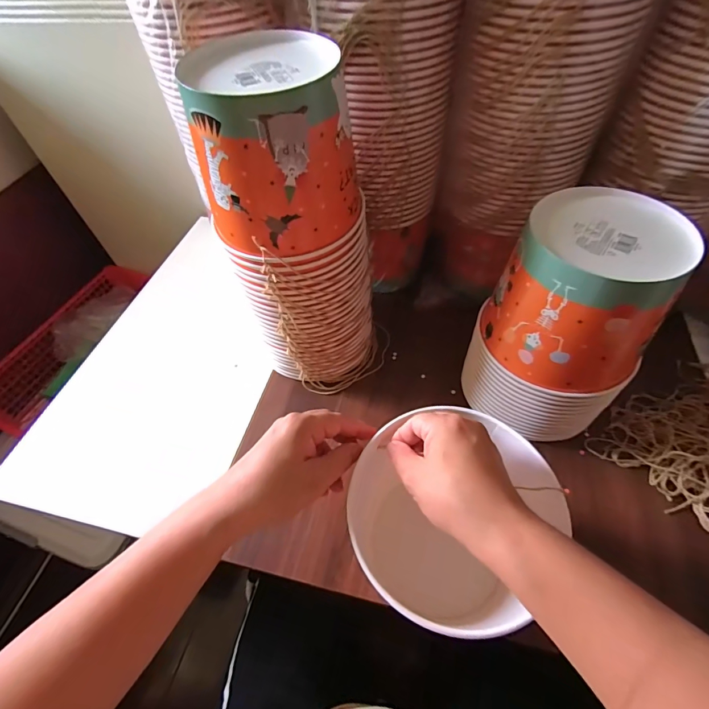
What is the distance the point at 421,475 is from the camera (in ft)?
0.883

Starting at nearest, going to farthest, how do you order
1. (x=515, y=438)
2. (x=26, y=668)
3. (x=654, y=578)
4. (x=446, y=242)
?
(x=26, y=668), (x=515, y=438), (x=654, y=578), (x=446, y=242)

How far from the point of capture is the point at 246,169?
31.6 cm

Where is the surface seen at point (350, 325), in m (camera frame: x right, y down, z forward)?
(-0.005, -0.036, 0.485)

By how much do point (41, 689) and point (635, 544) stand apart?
19.92 inches

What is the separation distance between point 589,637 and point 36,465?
632mm

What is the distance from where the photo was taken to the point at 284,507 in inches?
11.17

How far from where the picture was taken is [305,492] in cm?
29.3

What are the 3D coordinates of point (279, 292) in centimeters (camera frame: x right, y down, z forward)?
(-7.8, -6.3, 40.1)

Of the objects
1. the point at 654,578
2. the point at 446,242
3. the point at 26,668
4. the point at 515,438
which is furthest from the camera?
the point at 446,242

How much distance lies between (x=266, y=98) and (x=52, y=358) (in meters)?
0.981

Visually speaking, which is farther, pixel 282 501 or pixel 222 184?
pixel 222 184

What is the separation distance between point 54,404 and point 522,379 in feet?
1.977

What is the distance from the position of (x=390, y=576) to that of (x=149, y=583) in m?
0.233

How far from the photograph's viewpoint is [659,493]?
0.422 metres

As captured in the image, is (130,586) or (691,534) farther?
(691,534)

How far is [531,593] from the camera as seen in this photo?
8.56 inches

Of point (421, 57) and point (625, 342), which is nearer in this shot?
point (625, 342)

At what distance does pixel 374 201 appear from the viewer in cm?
49.5

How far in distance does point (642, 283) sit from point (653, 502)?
10.57 inches

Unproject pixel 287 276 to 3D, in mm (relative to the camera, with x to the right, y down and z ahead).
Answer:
(-66, -77, 385)

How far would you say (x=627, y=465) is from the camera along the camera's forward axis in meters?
0.440

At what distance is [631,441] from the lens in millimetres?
453
